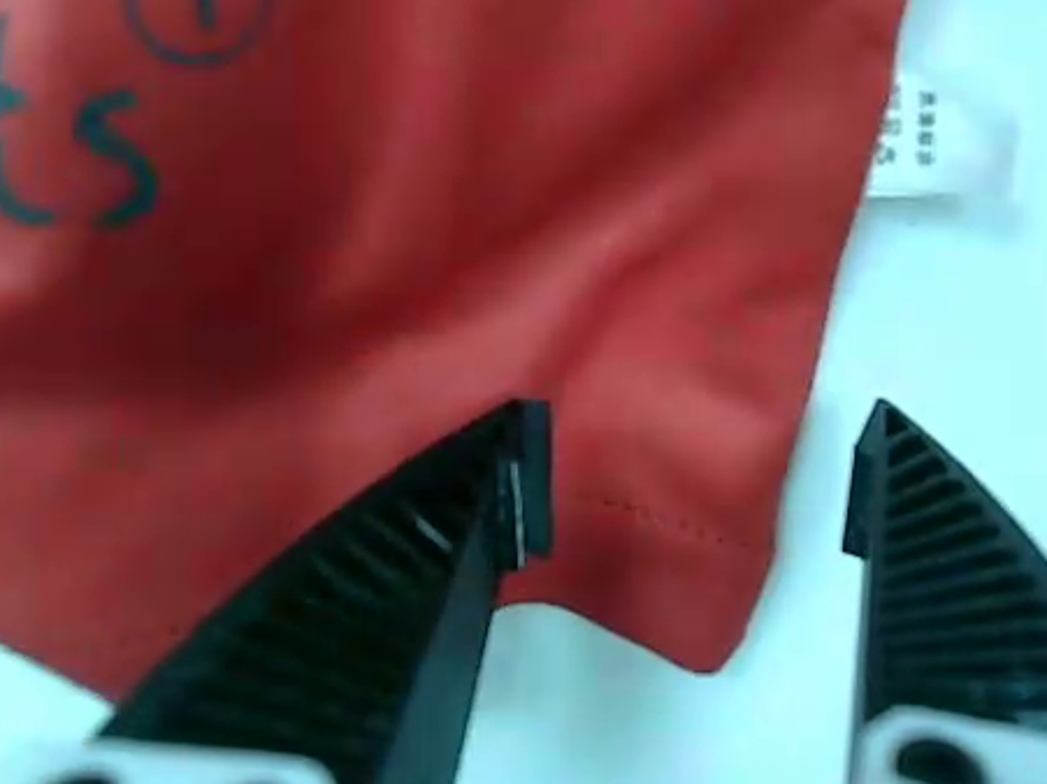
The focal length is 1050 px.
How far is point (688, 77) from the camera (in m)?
0.119
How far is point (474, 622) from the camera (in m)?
0.108
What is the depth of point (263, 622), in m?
0.092
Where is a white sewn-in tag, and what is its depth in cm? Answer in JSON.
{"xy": [939, 149], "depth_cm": 12.0}
